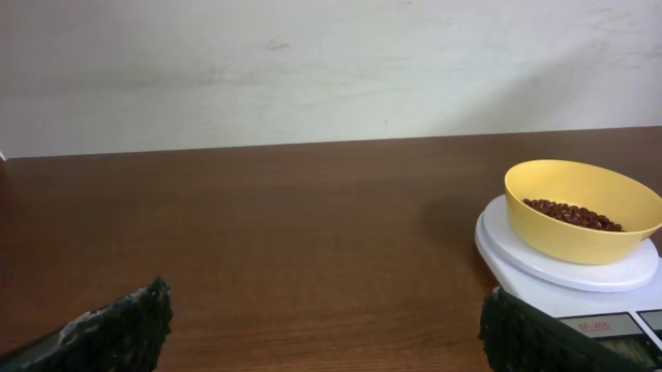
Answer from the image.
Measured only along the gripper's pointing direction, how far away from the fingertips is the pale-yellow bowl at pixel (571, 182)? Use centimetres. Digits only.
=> 24.2
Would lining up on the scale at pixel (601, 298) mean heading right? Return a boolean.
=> True
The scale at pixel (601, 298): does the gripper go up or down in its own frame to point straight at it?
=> down
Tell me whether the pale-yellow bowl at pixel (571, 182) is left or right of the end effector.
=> right
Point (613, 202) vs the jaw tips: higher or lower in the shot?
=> Higher
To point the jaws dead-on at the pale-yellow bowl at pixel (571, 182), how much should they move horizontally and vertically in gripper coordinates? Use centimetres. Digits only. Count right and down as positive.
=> 24.9, 7.6
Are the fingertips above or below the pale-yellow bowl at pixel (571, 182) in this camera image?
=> Below
